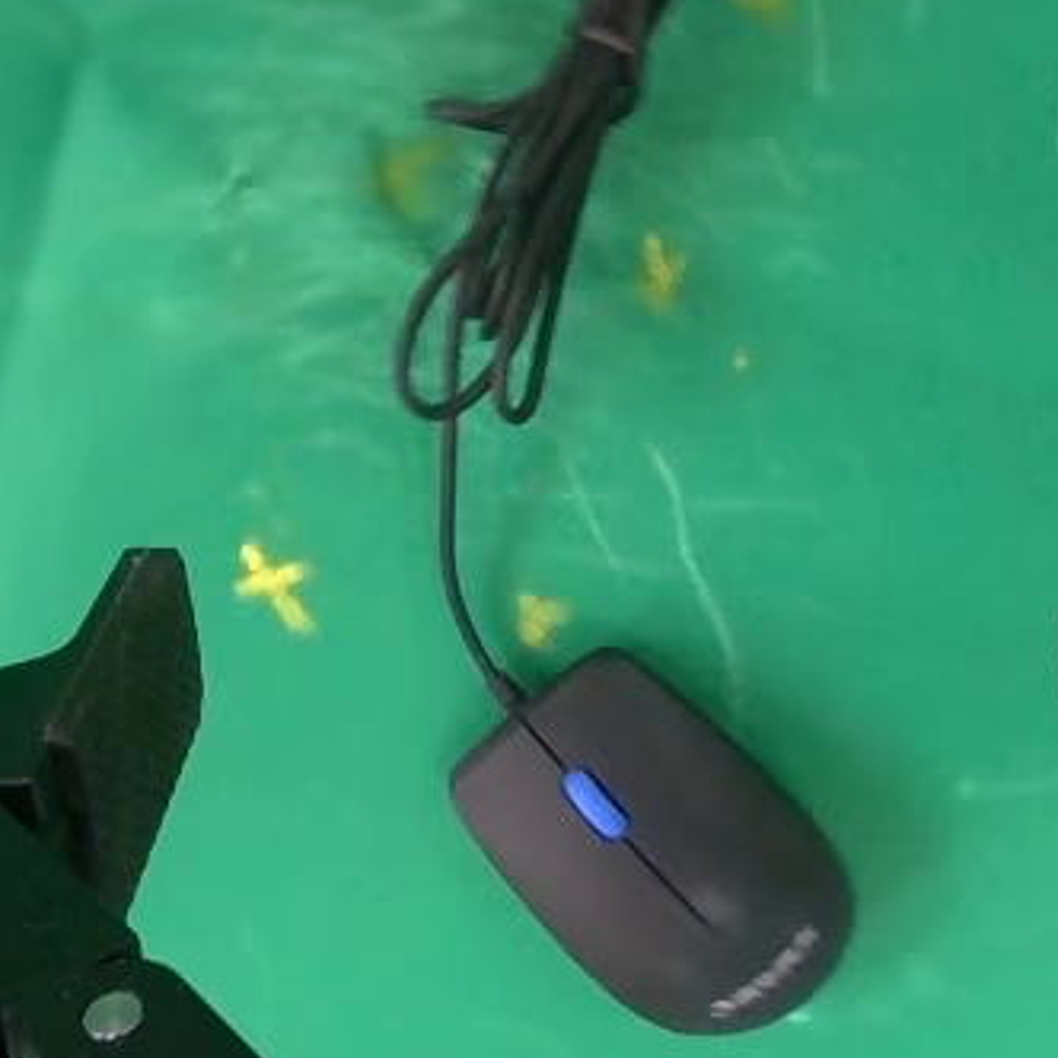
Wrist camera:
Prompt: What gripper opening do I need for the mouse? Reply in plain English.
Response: About 6.0 cm, judging by the image.

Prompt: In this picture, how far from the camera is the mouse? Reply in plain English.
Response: Around 30.6 cm.

